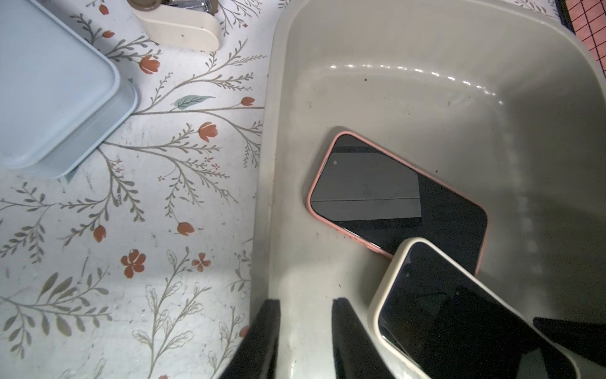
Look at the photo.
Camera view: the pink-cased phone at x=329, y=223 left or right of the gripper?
right

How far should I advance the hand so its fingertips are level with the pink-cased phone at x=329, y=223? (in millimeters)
71 mm

